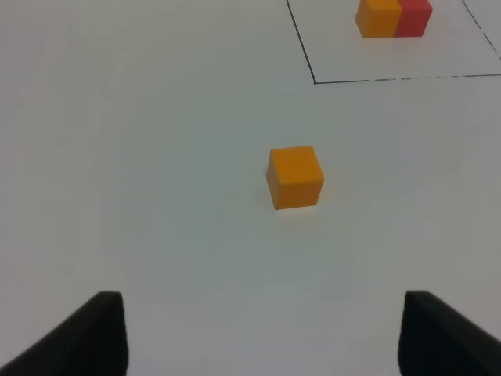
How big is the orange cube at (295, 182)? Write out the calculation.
Actual span ≈ 5.2 cm
Edge pixels: (292, 147), (298, 207)
Span in pixels = √((298 − 292)² + (207 − 147)²) = 60 px
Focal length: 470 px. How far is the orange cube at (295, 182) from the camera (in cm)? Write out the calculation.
Depth = focal length × actual span / span in pixels = 470 × 5.2 / 60 = 40.7 cm
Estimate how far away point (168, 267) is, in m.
0.376
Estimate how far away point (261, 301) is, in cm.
36.2
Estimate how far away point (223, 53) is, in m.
0.547
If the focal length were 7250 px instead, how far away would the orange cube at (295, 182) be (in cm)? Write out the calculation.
Depth = focal length × actual span / span in pixels = 7250 × 5.2 / 60 = 628.3 cm
